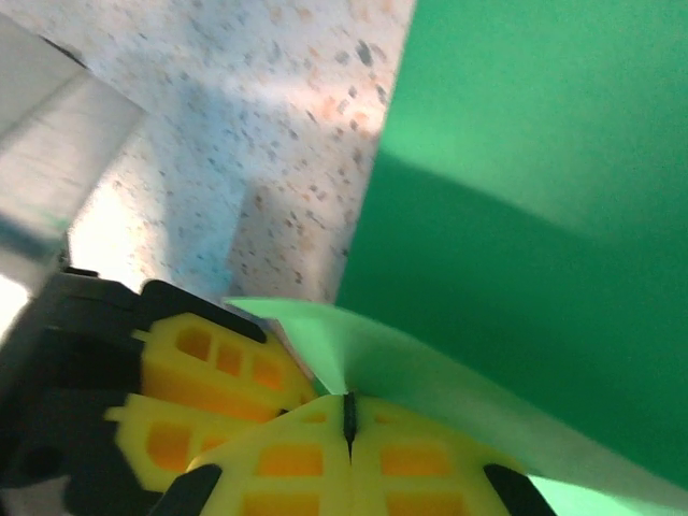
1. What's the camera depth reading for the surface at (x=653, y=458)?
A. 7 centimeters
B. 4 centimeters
A.
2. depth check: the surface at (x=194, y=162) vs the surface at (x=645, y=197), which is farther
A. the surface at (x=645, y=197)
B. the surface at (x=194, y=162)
B.
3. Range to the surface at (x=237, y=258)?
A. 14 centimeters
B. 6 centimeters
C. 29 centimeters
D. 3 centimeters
A.
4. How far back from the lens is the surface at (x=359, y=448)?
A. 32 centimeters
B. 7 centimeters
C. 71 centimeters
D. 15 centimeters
B.
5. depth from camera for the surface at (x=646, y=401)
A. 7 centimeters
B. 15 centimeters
A.
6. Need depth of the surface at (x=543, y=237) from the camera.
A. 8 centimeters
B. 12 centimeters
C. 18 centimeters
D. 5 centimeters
A.
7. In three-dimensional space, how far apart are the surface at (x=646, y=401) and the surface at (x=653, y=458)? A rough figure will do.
1 centimeter
